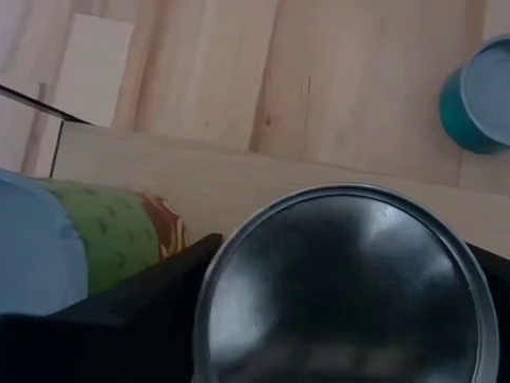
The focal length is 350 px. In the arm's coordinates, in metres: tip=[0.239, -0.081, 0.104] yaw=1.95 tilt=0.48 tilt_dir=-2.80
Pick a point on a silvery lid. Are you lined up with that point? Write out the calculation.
Silvery lid: at (347, 282)
Where the gripper would land: (338, 254)
Offset right in the picture ≈ -0.001 m
Offset up in the picture ≈ -0.006 m
Picture right, in the arm's axes = (cos(yaw), sin(yaw)) = (cos(1.95), sin(1.95)) = (-0.370, 0.929)
Picture up, in the arm's axes = (-sin(yaw), cos(yaw)) = (-0.929, -0.370)
Move = offset right · picture right + offset up · picture up = -0.001 · (-0.370, 0.929) + (-0.006) · (-0.929, -0.370) = (0.006, 0.001) m
Goal = tip + move = (0.239, -0.081) + (0.006, 0.001) = (0.245, -0.080) m
Distance to move = √(0.006² + 0.001²) = 0.006 m
Lined up (within 0.02 m)? 0.006 < 0.02, so yes
